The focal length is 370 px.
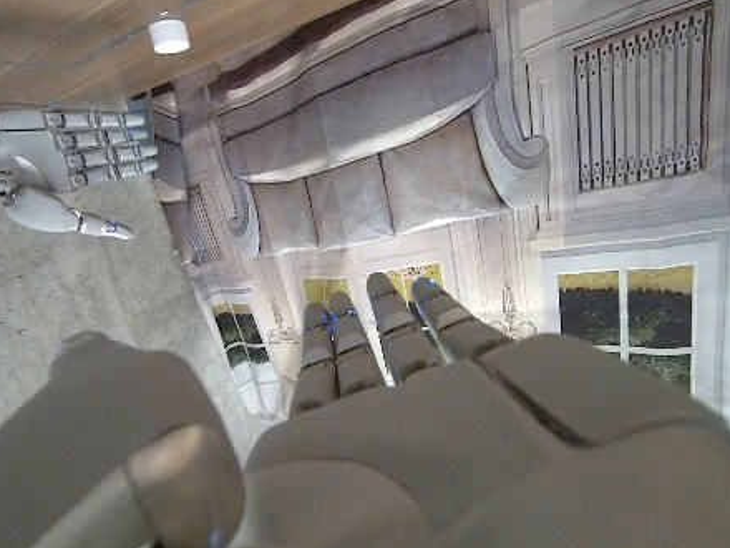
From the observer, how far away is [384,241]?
0.742 m

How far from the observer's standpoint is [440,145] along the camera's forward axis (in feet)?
2.198

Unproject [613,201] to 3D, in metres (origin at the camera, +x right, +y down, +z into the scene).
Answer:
(0.352, -0.094, 0.607)

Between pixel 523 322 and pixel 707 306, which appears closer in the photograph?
pixel 707 306

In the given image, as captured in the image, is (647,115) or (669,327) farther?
(669,327)

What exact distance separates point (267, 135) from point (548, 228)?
1.805 feet

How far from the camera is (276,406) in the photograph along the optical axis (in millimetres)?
1083

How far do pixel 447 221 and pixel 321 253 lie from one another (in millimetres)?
274

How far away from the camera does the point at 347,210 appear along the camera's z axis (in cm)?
74.0

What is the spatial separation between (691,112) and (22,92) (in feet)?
3.322

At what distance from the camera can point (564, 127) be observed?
23.83 inches

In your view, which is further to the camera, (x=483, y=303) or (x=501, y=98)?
(x=483, y=303)

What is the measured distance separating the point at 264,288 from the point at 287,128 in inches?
14.61

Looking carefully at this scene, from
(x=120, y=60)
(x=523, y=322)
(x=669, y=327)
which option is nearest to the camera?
(x=120, y=60)

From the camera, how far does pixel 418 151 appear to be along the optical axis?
2.228 feet

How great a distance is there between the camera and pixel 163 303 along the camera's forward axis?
929mm

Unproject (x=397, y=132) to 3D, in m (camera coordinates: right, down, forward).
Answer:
(0.051, -0.226, 0.671)

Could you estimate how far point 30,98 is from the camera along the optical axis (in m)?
0.617

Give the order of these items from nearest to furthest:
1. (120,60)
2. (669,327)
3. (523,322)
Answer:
(120,60) → (669,327) → (523,322)

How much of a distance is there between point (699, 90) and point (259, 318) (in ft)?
2.909

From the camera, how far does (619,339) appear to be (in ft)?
2.163

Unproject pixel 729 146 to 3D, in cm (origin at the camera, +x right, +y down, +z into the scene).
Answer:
(45.4, -14.6, 55.9)

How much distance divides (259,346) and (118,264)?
16.31 inches
